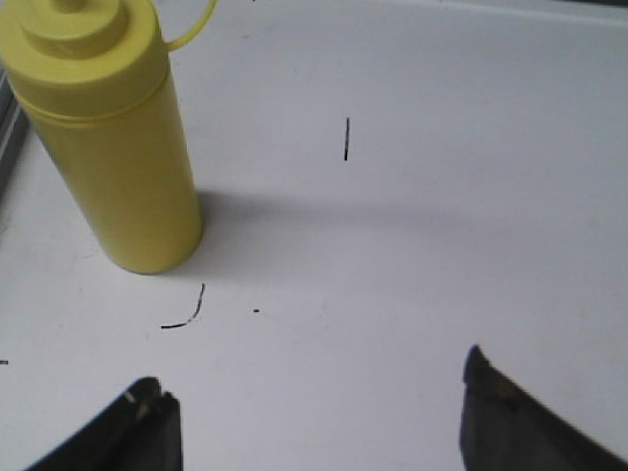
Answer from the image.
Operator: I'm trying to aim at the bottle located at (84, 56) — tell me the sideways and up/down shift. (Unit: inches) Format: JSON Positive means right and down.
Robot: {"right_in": -3.4, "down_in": -2.6}
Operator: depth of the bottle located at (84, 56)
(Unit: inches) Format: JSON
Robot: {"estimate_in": 8.3}
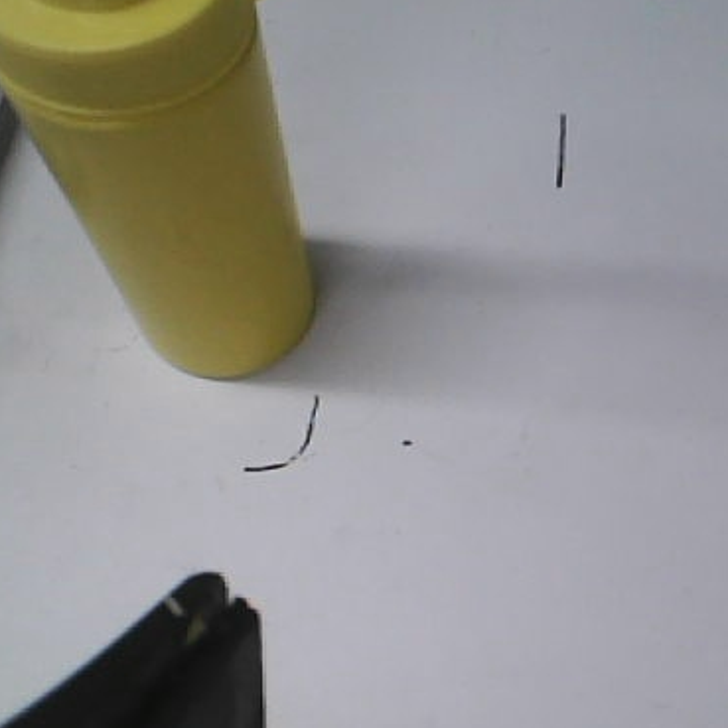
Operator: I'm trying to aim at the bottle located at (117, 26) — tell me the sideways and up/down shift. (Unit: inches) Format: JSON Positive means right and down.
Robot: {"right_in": -3.2, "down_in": -2.6}
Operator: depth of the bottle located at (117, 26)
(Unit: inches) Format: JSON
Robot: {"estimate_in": 8.2}
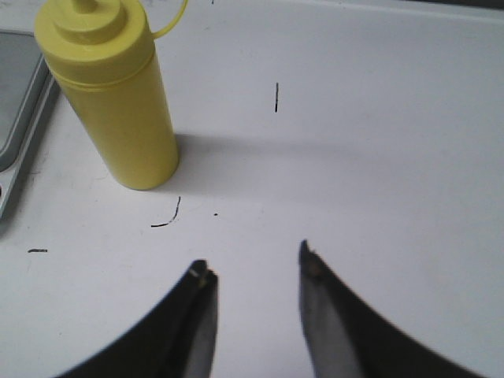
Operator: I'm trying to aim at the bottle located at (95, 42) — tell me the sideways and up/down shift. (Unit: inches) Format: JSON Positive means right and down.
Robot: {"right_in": -3.4, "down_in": -2.6}
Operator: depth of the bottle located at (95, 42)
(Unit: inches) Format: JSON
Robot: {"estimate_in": 8.3}
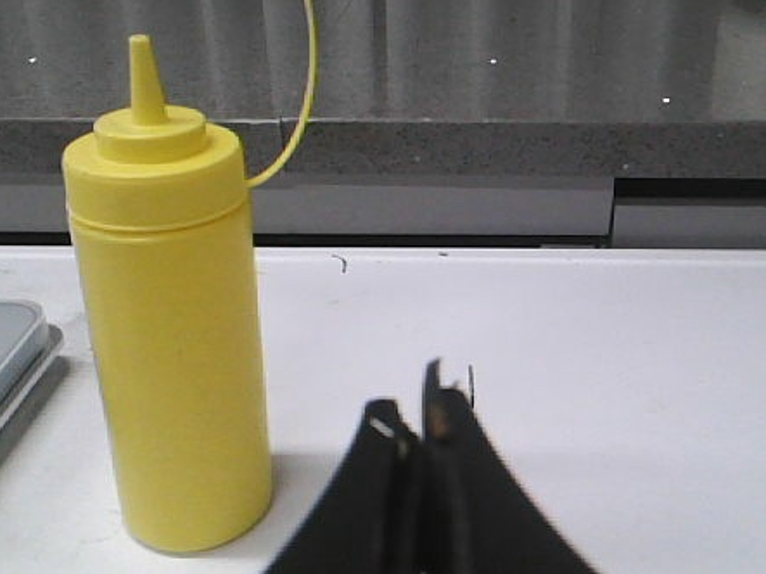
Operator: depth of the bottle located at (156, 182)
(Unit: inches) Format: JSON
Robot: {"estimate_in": 11.1}
